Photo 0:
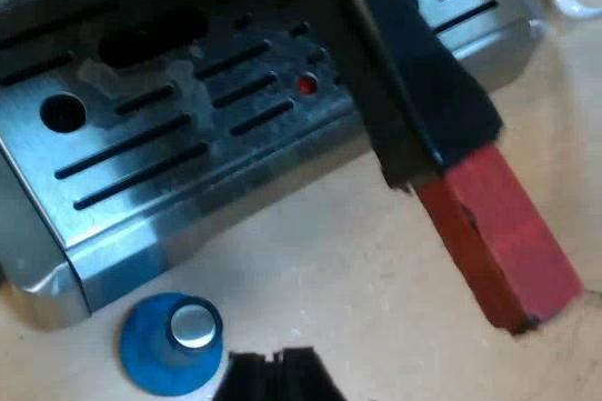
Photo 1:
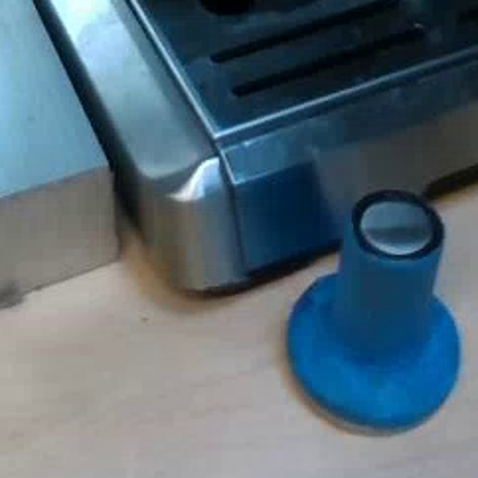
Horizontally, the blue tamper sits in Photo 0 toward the left.
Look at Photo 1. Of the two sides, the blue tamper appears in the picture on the right.
